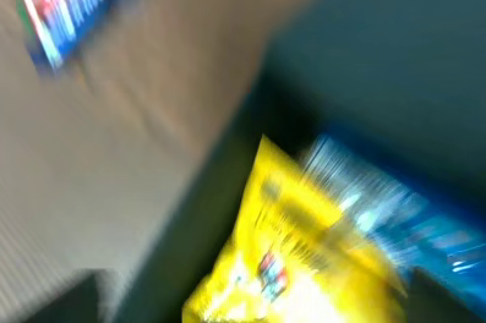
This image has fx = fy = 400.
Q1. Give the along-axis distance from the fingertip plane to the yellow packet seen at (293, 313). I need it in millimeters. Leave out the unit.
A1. 51

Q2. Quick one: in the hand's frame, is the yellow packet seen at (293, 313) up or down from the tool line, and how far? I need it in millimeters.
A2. 58 down

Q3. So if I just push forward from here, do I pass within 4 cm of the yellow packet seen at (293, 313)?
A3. no

